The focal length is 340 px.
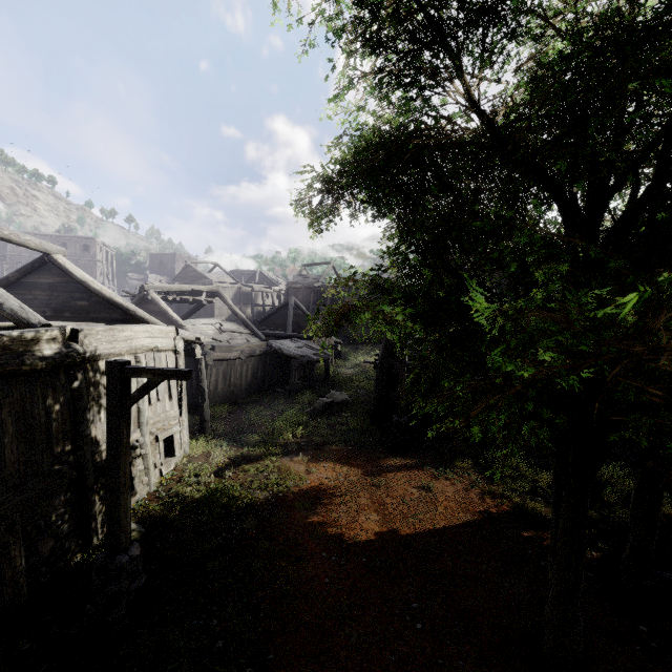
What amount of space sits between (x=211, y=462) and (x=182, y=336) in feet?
15.5

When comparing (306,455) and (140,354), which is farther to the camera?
(306,455)

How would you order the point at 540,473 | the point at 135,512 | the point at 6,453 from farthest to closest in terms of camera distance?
the point at 540,473 > the point at 135,512 > the point at 6,453

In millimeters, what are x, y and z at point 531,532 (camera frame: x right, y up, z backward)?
(5236, -5264, -8984)

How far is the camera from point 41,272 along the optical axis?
12.1 metres

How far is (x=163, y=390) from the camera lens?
11.3 m

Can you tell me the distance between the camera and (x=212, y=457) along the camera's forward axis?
41.4ft

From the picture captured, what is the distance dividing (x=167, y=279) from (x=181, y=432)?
56440mm

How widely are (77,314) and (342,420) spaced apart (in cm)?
1193

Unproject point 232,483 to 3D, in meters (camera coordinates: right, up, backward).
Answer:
(-3.28, -4.69, -10.67)

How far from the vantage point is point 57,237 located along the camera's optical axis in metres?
42.1

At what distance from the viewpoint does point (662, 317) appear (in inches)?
79.7

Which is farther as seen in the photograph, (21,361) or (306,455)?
(306,455)

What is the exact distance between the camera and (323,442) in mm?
14383

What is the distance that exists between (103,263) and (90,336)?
152 feet

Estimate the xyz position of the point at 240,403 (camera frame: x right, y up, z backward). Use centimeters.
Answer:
(-536, -382, -1894)

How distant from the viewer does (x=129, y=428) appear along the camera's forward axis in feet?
20.8

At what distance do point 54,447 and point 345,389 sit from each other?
658 inches

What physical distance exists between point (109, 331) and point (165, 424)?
4.09 m

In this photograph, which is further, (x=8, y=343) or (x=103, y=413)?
(x=103, y=413)

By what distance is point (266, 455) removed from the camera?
41.9 feet

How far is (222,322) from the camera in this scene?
20.8 m

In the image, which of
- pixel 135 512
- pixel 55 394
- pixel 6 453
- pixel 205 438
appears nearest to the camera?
pixel 6 453
